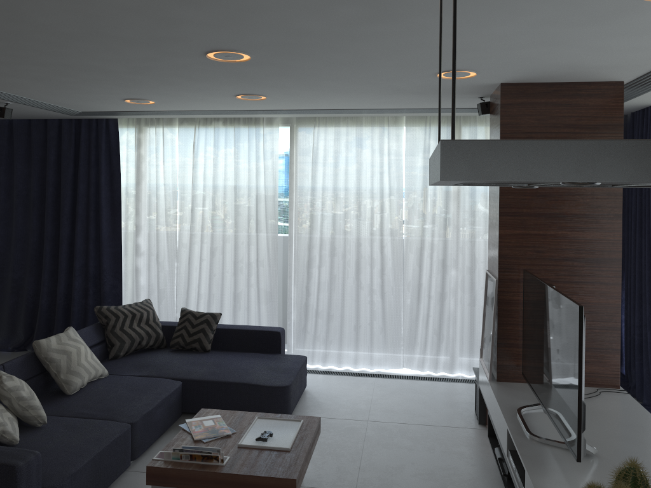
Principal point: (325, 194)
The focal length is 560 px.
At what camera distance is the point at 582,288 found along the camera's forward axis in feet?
12.4

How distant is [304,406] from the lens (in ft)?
15.3

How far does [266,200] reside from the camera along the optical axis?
5846mm

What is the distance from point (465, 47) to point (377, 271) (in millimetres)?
3158

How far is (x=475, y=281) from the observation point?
18.0 feet

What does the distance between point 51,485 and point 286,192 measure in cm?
359

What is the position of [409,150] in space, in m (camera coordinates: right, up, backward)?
(0.84, 0.43, -5.61)

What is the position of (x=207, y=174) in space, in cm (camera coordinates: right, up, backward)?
(-126, 21, -598)

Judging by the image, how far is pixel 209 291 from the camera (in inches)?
233

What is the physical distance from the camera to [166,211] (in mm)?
6012

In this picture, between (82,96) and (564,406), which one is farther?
(82,96)

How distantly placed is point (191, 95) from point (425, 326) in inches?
123

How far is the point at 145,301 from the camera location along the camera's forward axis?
17.5ft

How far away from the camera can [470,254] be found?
5.49 metres

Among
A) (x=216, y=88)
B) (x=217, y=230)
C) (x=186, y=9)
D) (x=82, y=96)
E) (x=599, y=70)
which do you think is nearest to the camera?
(x=186, y=9)

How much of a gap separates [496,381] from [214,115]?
3.61m

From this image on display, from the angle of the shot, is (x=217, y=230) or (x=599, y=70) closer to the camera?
(x=599, y=70)

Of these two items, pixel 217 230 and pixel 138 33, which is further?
pixel 217 230

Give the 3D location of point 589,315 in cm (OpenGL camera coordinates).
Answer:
(177, -81, -376)

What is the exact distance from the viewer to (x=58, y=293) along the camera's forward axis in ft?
19.9

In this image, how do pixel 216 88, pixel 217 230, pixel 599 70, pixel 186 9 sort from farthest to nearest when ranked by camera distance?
pixel 217 230 → pixel 216 88 → pixel 599 70 → pixel 186 9

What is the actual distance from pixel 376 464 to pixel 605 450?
1465 millimetres

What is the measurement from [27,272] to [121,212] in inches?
49.9
